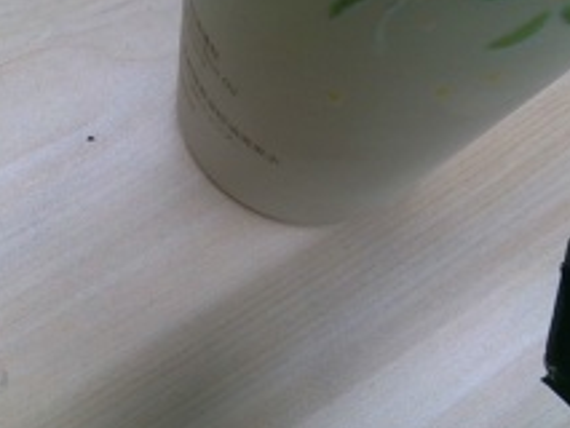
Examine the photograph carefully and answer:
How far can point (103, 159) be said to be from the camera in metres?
0.166

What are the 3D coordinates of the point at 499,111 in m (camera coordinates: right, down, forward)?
(0.038, -0.019, 0.111)

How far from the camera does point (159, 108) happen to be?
17.3 centimetres

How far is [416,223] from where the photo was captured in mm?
180

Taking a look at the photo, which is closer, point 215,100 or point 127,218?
point 215,100

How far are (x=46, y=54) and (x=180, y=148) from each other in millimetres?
51

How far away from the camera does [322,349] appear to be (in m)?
0.164

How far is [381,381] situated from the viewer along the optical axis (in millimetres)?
165

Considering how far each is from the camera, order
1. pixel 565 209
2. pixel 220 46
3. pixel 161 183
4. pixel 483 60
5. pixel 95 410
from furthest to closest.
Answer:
pixel 565 209 > pixel 161 183 > pixel 95 410 > pixel 220 46 > pixel 483 60

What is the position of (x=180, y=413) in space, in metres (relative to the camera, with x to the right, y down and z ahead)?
(-0.028, 0.053, 0.151)

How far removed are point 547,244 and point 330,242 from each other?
6.7 centimetres

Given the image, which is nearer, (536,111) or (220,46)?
(220,46)

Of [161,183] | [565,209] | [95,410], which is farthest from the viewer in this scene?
[565,209]

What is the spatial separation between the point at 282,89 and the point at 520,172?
11.1cm

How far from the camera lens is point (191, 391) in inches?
6.04

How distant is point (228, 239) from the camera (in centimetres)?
16.7

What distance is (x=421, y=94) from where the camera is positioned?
0.099 meters

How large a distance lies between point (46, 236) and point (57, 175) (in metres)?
0.018

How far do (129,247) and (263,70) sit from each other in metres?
0.075

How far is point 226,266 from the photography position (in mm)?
164

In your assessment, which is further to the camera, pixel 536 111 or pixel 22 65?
pixel 536 111

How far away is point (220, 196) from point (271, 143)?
0.046 metres

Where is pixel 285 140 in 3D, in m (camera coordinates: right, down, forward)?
(0.000, -0.016, 0.125)
